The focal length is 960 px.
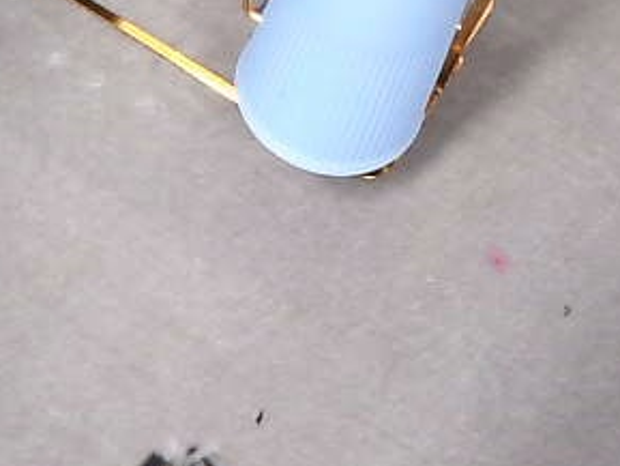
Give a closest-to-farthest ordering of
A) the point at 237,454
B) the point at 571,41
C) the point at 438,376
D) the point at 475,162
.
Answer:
the point at 237,454 → the point at 438,376 → the point at 475,162 → the point at 571,41

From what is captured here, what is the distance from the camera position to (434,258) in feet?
1.480

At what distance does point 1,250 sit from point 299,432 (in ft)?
0.503

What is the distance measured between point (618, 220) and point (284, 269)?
0.521 feet

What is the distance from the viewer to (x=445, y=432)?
1.388 ft

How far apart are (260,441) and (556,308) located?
148 mm

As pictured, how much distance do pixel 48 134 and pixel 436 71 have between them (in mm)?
177

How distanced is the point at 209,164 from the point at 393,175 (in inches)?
3.40

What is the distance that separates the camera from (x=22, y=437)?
0.389 meters

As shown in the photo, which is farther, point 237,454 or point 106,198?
point 106,198

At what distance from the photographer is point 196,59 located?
46.7 cm

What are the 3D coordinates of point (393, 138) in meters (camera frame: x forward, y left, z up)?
(0.406, -0.034, 0.038)

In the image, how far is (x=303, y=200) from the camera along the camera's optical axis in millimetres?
450

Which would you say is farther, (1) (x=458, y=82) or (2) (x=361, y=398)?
(1) (x=458, y=82)

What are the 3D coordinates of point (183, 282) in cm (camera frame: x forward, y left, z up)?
(42.6, 5.6, -2.2)

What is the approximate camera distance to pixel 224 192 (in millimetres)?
445

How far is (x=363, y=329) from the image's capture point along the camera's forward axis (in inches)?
17.05

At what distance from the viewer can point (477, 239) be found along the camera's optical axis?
0.458 meters

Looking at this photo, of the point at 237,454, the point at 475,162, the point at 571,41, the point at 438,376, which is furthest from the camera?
the point at 571,41

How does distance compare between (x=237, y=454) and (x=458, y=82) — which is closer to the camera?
(x=237, y=454)

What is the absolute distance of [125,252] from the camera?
42.6 cm

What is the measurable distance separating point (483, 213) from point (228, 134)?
0.406ft

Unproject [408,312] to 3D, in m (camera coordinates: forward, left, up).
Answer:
(0.440, -0.044, -0.036)
